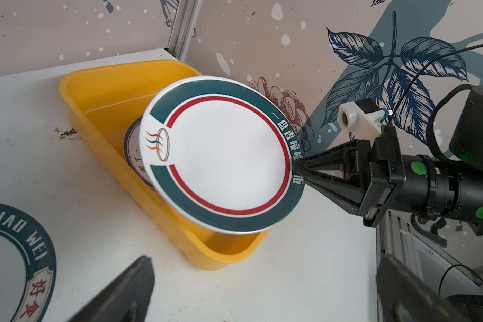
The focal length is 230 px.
Would the yellow plastic bin at x=95, y=88 be cut away before the middle if you cropped the photo bit by bit from its right side?
no
Which half of the picture (right or left) would you mask so that the part of the yellow plastic bin at x=95, y=88 disappears?
left
